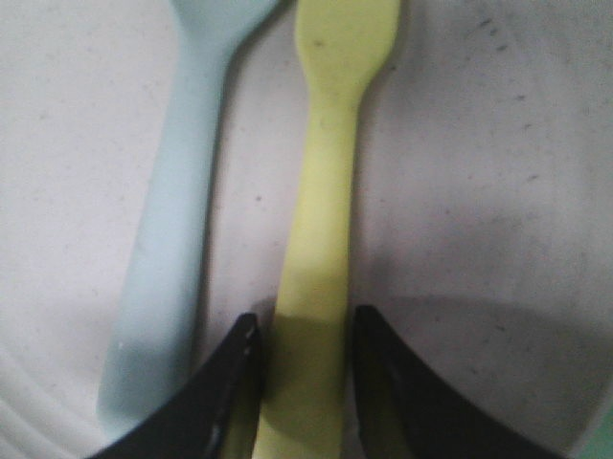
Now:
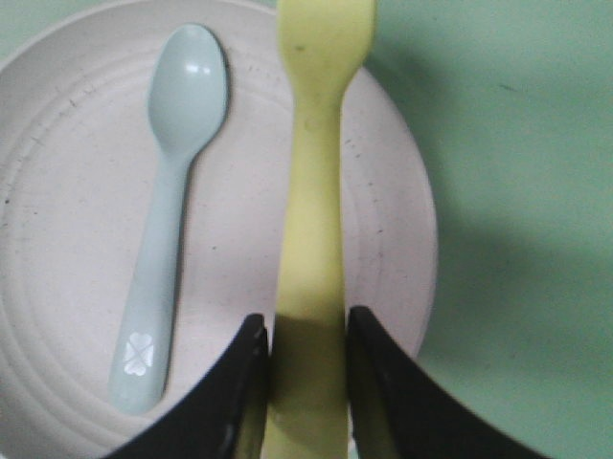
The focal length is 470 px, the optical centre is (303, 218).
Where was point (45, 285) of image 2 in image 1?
out of view
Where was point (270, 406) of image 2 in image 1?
on the gripper
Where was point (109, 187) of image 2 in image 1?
[98, 93]
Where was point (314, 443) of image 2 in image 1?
moved
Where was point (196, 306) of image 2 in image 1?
[235, 290]
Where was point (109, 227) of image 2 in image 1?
[98, 158]
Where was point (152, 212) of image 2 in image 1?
[167, 137]
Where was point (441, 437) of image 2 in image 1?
on the gripper
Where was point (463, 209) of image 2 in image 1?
out of view
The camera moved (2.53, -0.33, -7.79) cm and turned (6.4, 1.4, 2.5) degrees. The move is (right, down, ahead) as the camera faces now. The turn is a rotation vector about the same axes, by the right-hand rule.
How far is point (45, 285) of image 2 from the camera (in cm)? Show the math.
In image 1: out of view, so can't triangulate
Depth ≈ 20.2 cm
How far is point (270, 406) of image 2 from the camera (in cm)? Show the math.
In image 1: it moves with the camera, so can't triangulate
Depth ≈ 7.4 cm
